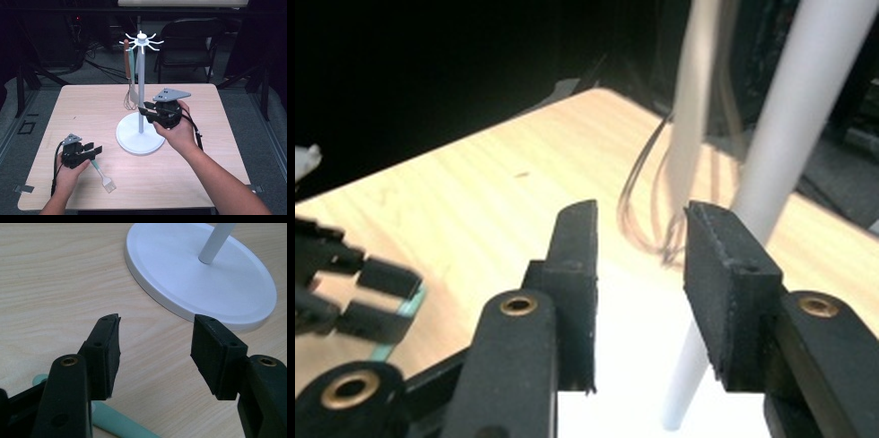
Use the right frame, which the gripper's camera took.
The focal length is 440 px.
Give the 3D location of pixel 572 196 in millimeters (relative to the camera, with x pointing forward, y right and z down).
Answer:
(488, -15, -25)

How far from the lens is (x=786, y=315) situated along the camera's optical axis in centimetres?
6.6

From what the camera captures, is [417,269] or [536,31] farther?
[536,31]

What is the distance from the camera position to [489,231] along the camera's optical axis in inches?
17.66

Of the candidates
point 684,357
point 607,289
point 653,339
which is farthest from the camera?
point 607,289

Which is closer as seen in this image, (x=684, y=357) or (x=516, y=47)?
(x=684, y=357)

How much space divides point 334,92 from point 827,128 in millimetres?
1703

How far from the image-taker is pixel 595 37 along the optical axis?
1.720m

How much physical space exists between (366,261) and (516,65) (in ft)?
4.461

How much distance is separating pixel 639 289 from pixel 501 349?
0.344 m

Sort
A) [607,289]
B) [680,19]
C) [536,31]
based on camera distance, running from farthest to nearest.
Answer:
1. [680,19]
2. [536,31]
3. [607,289]

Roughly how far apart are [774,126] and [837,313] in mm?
86

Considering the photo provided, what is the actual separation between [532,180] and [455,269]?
0.474 feet

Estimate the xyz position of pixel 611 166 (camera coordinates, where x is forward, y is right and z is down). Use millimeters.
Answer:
(528, 30, -63)

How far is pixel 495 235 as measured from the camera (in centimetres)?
44.5

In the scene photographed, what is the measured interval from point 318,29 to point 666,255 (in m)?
1.106

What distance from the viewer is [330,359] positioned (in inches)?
13.65

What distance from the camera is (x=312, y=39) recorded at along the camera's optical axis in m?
1.088

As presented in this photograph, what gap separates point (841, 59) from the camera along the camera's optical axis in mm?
116

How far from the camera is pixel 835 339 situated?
0.060 m

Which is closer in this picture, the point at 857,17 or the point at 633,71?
the point at 857,17

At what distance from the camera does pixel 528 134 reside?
57.9 cm

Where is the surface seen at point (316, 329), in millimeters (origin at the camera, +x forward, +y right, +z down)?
(256, -153, 63)
